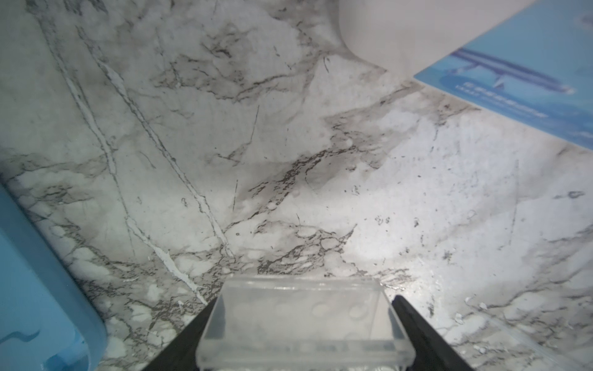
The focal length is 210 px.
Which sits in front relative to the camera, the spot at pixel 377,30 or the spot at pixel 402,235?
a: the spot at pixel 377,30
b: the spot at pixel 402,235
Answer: a
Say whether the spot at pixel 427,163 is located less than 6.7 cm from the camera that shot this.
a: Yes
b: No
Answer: b
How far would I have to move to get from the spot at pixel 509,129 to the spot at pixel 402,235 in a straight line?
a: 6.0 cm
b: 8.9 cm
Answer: b
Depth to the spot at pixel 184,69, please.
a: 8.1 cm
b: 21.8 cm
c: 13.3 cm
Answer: c
